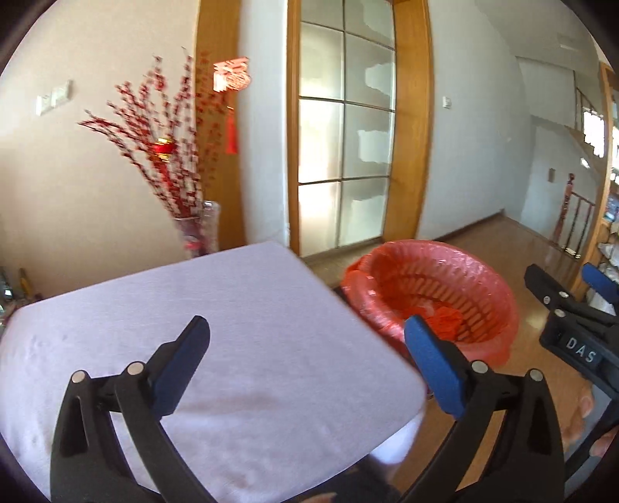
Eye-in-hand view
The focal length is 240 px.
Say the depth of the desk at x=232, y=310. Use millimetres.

292 mm

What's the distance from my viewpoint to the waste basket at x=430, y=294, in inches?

18.6 in

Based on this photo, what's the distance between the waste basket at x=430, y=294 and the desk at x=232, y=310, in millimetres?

410 mm

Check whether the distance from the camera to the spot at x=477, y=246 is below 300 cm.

yes

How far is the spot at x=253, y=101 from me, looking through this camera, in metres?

0.752 m

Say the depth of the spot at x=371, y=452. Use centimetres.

14.3 cm

